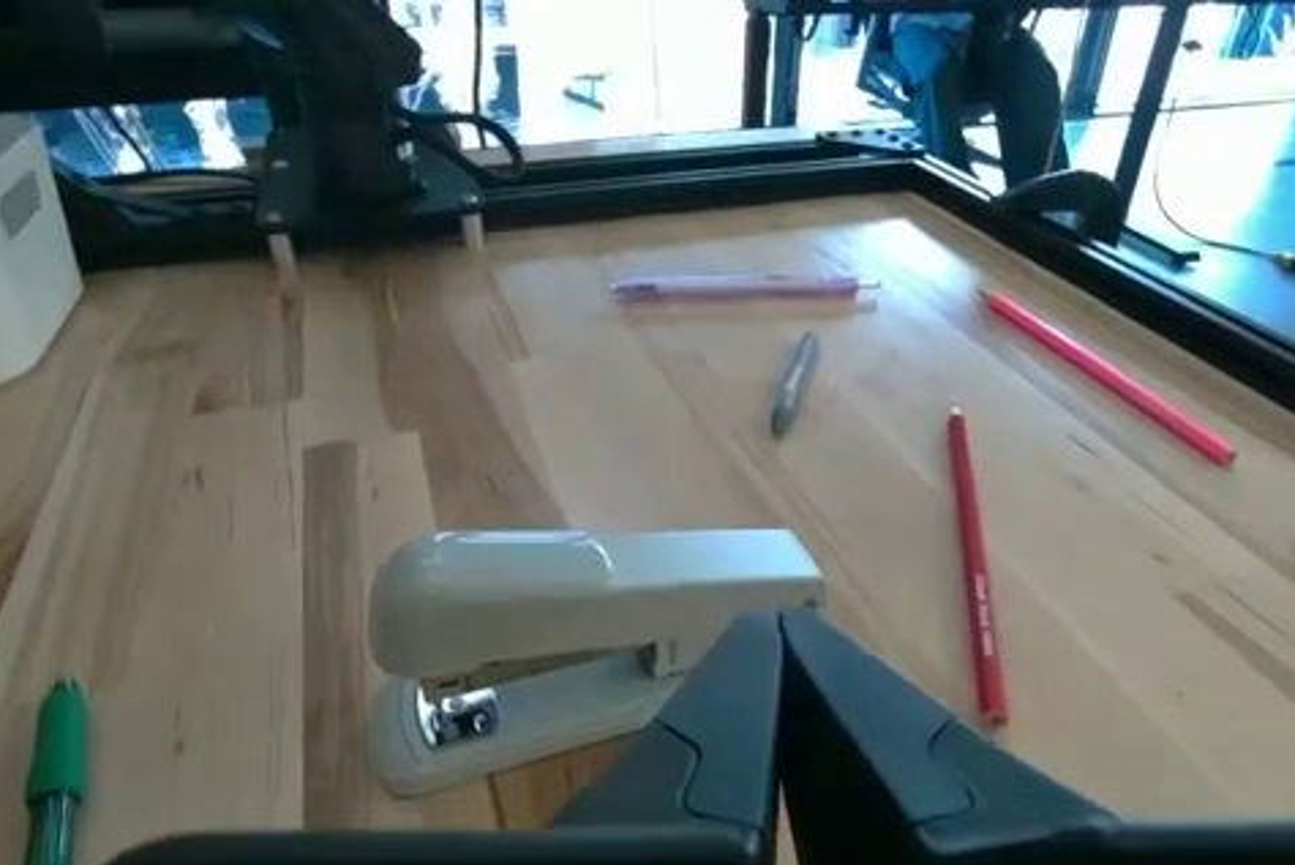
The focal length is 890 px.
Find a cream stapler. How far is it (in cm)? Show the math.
Pixel: (541, 628)
Edges: (392, 673), (809, 557)
Apparent size = √((809 − 392)² + (673 − 557)²) = 433 px
Physical size ≈ 11.3 cm
Distance from the camera = focal length × physical size / apparent size = 890 × 11.3 / 433 = 23.2 cm
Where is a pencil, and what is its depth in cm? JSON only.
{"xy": [977, 585], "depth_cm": 28.5}
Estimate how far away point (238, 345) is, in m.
0.417
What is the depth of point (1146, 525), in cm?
31.9
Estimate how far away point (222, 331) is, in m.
0.427
